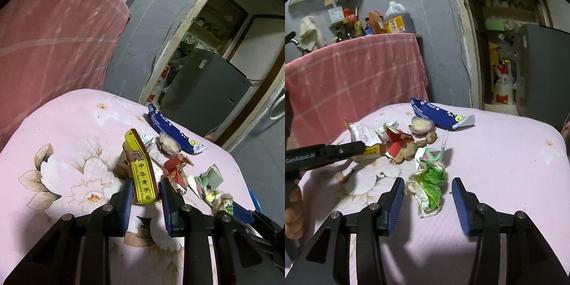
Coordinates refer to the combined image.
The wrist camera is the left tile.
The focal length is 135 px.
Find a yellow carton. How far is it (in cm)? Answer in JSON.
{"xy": [142, 175], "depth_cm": 11.1}
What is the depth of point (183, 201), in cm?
8.7
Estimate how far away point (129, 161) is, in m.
0.116
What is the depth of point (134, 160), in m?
0.115
